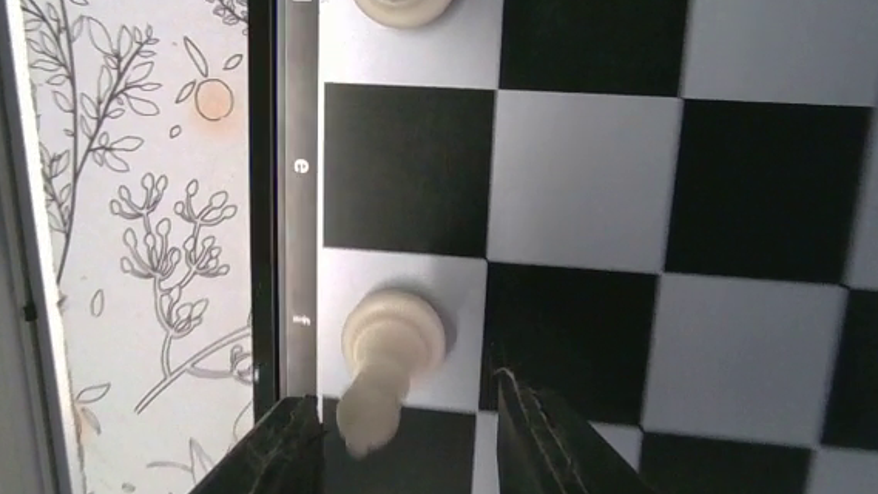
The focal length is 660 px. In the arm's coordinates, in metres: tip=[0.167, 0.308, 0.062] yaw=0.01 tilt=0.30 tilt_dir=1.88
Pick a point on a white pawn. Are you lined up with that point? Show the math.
White pawn: at (395, 345)
Going straight down, the gripper lands at: (438, 358)
Offset right in the image ≈ -0.007 m
Offset up in the image ≈ 0.004 m
Image right, in the arm's axes = (cos(yaw), sin(yaw)) = (cos(0.01), sin(0.01)) = (1.000, 0.010)
Image up, in the arm's axes = (-sin(yaw), cos(yaw)) = (-0.010, 1.000)
Move = offset right × image right + offset up × image up = -0.007 × (1.000, 0.010) + 0.004 × (-0.010, 1.000) = (-0.007, 0.004) m
Target = tip + move = (0.167, 0.308) + (-0.007, 0.004) = (0.160, 0.312) m
Length of the move = √((-0.007)² + 0.004²) = 0.008 m
Lined up (within 0.02 m)? 0.008 < 0.02, so yes
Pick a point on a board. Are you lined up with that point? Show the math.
Board: at (695, 165)
Going straight down, the gripper lands at: (438, 358)
Offset right in the image ≈ 0.045 m
Offset up in the image ≈ 0.035 m
Image right, in the arm's axes = (cos(yaw), sin(yaw)) = (cos(0.01), sin(0.01)) = (1.000, 0.010)
Image up, in the arm's axes = (-sin(yaw), cos(yaw)) = (-0.010, 1.000)
Move = offset right × image right + offset up × image up = 0.045 × (1.000, 0.010) + 0.035 × (-0.010, 1.000) = (0.045, 0.035) m
Target = tip + move = (0.167, 0.308) + (0.045, 0.035) = (0.212, 0.343) m
Length of the move = √(0.045² + 0.035²) = 0.057 m
Lined up (within 0.02 m)? 0.057 ≥ 0.02, so no
